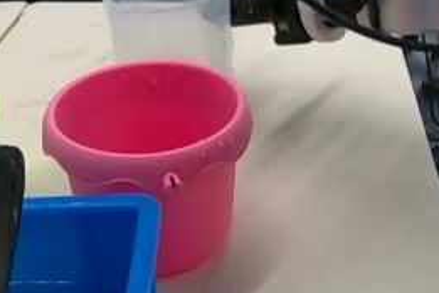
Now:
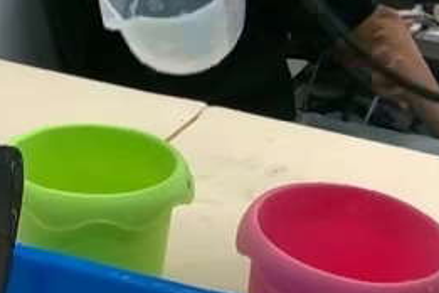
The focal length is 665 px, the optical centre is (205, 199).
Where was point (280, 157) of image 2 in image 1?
[107, 42]
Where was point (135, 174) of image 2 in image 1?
out of view
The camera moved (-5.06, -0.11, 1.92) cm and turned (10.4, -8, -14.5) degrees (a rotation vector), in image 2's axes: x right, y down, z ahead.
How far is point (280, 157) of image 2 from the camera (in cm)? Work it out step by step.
In image 1: (107, 42)
Lens distortion: small
Without the rotation = (107, 42) rotated by (-10.4, 8, 14.5) degrees = (227, 158)
Shift in x = 227 - 280 = -53 px
Pixels from centre = 227 - 205 = 22 px
Depth = (focal length * move right - pixels from centre * move ahead) / shift = (665 * (-5.06) - 22 * 1.92) / (-53) = (-3364.9 - 42.24) / (-53) = -3407.14 / (-53) = 64.3 cm
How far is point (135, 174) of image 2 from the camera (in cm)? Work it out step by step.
In image 1: out of view, so can't triangulate
Depth by eye ≈ 40.9 cm
